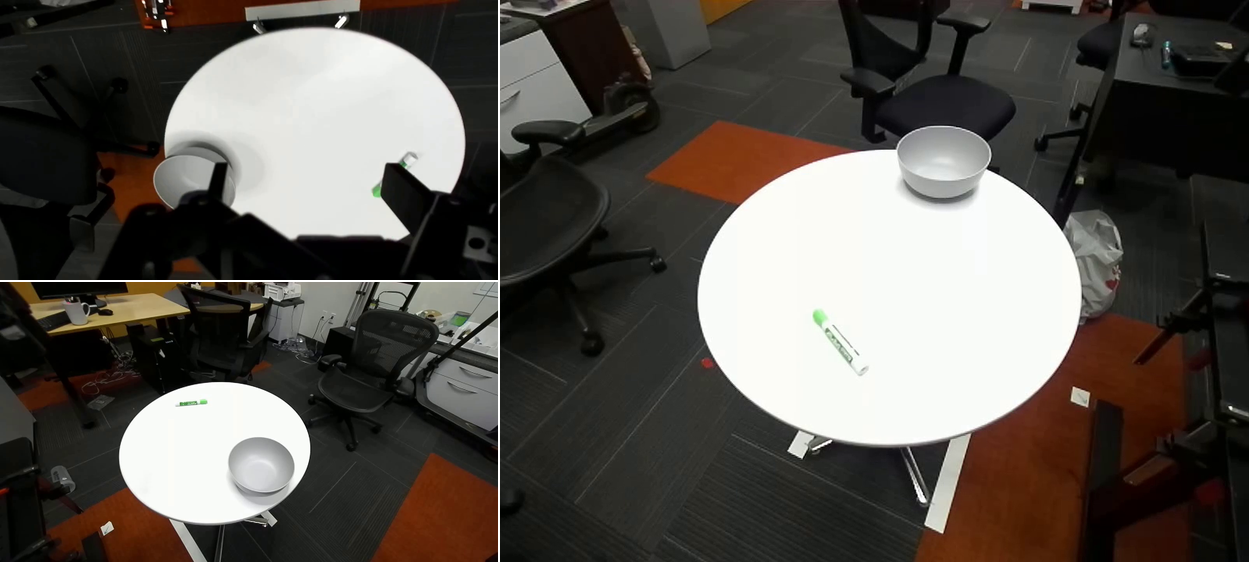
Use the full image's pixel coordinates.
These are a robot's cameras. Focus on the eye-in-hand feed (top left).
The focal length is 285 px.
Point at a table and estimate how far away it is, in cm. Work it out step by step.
Position in the image: (311, 97)
Opposite edges: (176, 97), (461, 169)
Size in pixels = √((461 − 176)² + (169 − 97)²) = 294 px
Physical size ≈ 56.2 cm
Depth = focal length × physical size / size in pixels = 285 × 56.2 / 294 = 54.5 cm
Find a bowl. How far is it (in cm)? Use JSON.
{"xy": [202, 153], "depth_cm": 55.7}
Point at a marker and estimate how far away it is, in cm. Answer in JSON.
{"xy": [409, 158], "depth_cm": 54.4}
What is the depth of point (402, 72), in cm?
46.2
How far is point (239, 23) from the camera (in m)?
1.21
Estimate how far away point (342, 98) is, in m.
0.50
